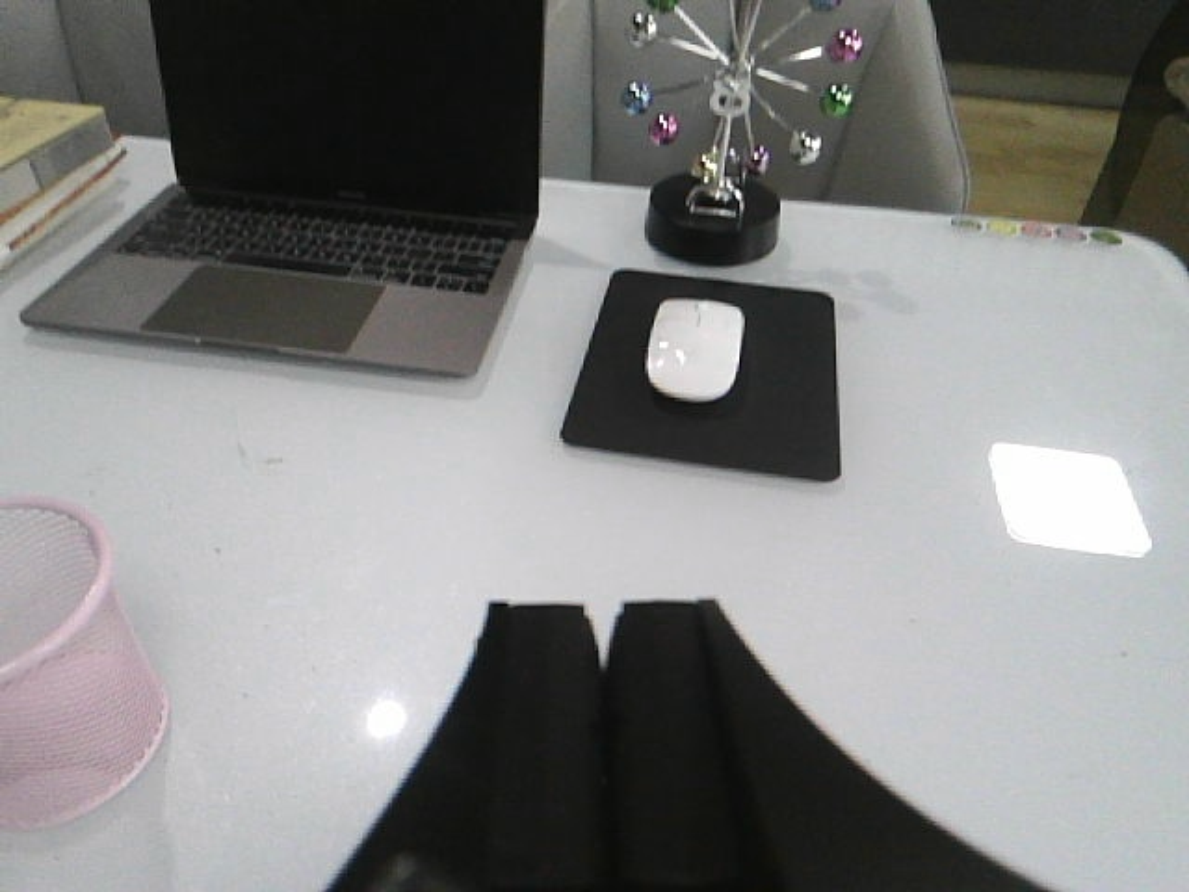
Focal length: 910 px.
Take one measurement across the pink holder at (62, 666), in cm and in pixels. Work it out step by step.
Real size ≈ 9.9 cm
Edge pixels: (84, 515), (84, 814)
Apparent size = 814 - 515 = 299 px
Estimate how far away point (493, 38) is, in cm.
59.3
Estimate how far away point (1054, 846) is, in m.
0.29
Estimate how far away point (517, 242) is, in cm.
62.8
